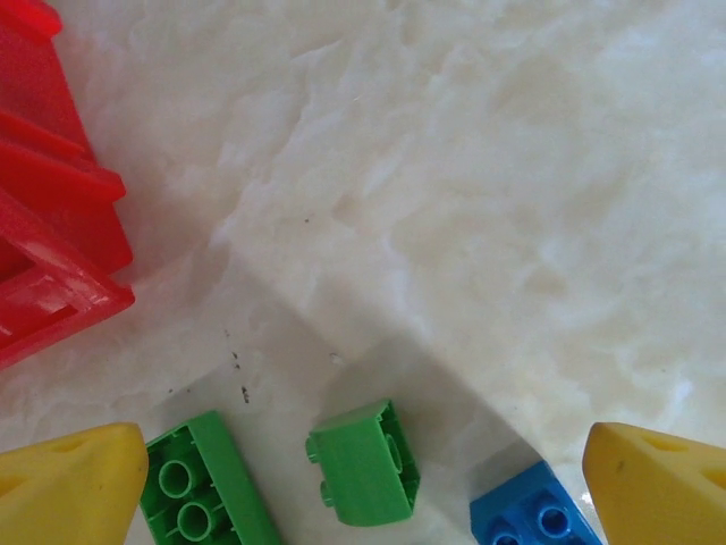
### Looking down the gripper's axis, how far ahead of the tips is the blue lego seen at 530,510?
0.8 in

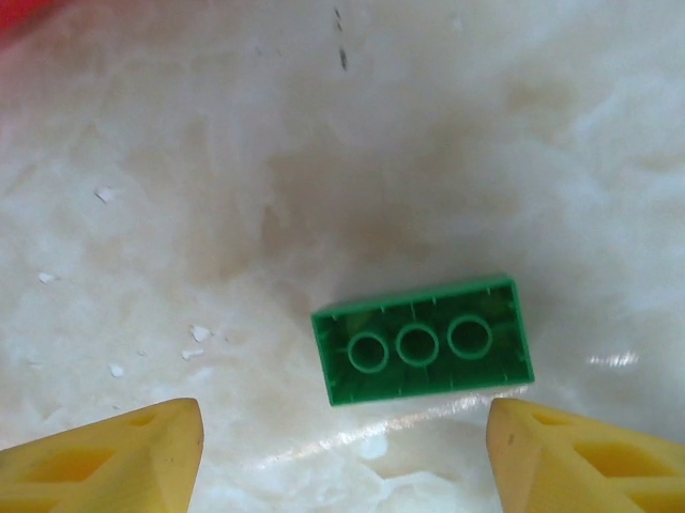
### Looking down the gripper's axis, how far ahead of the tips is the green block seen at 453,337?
1.5 in

